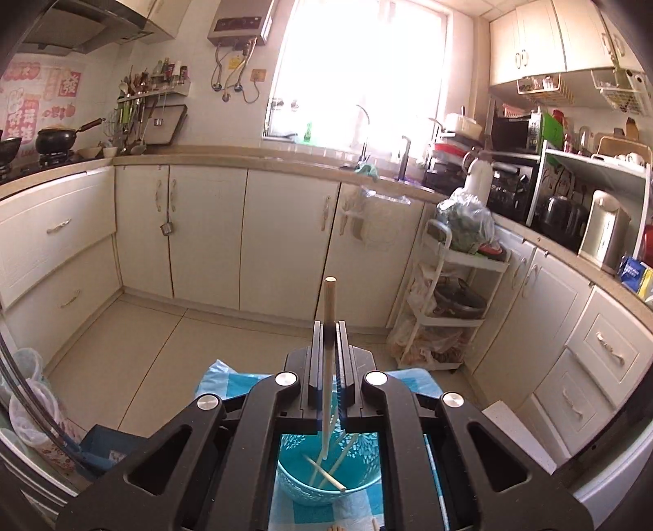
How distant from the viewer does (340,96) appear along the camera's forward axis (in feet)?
4.16

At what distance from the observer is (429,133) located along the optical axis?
4.436 ft

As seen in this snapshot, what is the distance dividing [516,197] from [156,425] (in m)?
1.81

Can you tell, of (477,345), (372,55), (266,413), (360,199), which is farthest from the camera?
(372,55)

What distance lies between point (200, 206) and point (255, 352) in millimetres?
669

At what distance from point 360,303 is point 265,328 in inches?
18.81

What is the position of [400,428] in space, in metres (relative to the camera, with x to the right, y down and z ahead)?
(0.020, 0.042, 0.053)

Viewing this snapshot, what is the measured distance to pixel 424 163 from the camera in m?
1.42

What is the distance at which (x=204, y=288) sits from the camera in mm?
1108

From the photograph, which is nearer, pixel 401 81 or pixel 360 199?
pixel 360 199

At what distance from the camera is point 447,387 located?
95.2 centimetres

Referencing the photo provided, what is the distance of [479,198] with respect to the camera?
102.5 centimetres

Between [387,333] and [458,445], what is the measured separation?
1.27 m

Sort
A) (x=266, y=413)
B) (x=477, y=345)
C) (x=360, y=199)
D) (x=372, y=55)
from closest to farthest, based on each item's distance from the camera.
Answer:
(x=266, y=413), (x=360, y=199), (x=477, y=345), (x=372, y=55)

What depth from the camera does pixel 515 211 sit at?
968 millimetres

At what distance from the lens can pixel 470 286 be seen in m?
1.07

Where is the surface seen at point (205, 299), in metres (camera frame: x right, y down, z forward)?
(-0.589, 0.167, 1.136)

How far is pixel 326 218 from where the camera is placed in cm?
98.7

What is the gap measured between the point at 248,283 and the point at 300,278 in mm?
242

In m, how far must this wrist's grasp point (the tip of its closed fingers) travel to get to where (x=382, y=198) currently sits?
0.76

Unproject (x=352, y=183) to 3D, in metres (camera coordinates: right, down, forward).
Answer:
(0.109, -0.319, 0.932)

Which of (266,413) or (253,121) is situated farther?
(253,121)

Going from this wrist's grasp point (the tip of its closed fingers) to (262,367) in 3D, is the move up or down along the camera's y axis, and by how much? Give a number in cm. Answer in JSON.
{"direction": "down", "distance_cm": 38.4}

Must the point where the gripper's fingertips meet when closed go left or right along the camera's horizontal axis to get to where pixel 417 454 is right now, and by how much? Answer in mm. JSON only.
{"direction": "right", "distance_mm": 22}

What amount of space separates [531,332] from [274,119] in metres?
1.68

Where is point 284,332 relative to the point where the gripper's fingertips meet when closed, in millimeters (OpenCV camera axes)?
(-194, 288, 1052)

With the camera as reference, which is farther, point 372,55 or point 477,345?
point 372,55
